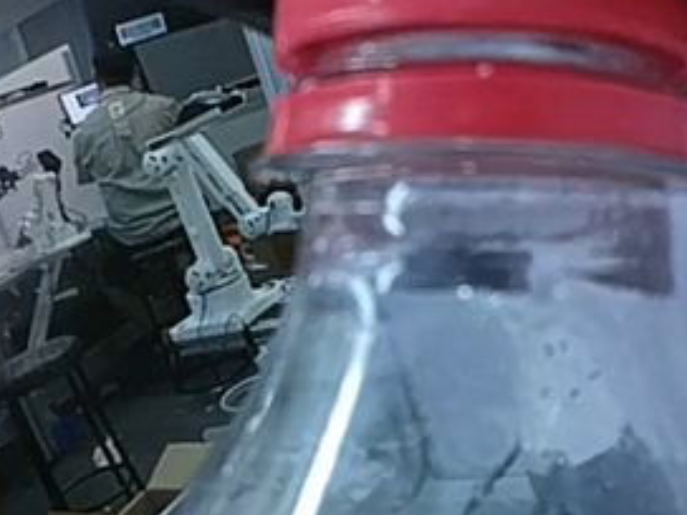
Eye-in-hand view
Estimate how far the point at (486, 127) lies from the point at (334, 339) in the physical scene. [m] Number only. 0.019
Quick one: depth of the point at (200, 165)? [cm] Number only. 134.7
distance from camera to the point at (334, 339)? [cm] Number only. 6.3
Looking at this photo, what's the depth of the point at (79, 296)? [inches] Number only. 139.9
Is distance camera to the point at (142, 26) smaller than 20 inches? no
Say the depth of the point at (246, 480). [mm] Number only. 64
